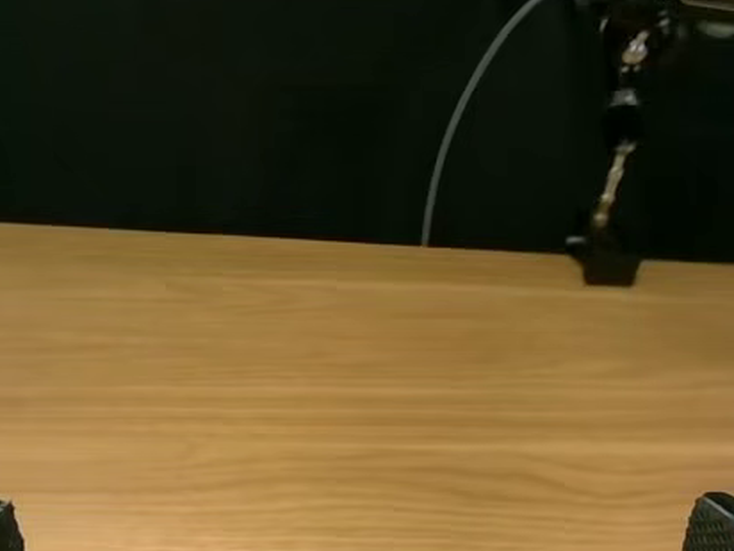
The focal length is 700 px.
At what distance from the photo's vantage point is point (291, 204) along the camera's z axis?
2.380 ft

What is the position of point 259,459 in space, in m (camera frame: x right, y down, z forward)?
(-0.066, 0.113, 0.425)

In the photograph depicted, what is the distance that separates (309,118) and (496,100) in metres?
0.180

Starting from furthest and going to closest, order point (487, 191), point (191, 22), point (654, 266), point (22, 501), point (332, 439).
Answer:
point (487, 191) → point (654, 266) → point (191, 22) → point (332, 439) → point (22, 501)

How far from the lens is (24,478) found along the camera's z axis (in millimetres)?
394

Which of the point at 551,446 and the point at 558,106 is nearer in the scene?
the point at 551,446

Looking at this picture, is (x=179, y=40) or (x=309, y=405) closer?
(x=309, y=405)

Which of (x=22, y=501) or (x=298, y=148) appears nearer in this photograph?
(x=22, y=501)

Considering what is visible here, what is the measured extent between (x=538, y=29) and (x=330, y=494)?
0.459 metres

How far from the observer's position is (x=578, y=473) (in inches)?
17.48

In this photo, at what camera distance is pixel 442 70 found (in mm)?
656

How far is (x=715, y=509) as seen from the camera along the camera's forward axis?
0.076 metres

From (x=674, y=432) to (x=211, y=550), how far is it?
1.044 ft

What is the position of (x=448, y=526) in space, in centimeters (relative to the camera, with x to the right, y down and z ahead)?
(4.6, 14.5, 40.0)

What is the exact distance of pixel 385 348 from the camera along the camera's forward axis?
1.717 ft

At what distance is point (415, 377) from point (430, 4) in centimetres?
33.6

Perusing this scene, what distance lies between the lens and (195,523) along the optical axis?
38.3 cm

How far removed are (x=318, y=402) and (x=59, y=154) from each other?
399 millimetres

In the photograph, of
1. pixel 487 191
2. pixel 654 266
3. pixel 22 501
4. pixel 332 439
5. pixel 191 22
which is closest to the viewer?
pixel 22 501

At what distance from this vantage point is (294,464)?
0.424m

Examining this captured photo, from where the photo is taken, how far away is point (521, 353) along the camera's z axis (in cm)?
53.4

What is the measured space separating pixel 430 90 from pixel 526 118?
0.329 feet

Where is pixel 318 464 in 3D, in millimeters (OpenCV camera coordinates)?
(-30, 116, 426)
